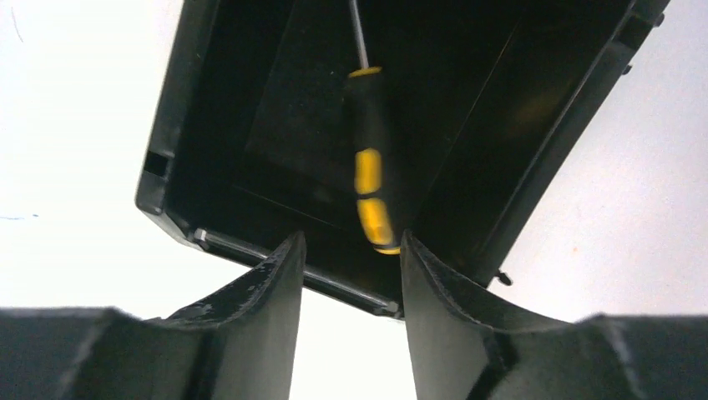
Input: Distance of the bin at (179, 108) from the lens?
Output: 0.120 m from the camera.
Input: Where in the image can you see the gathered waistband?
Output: This photo doesn't show any gathered waistband.
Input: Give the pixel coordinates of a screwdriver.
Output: (370, 158)
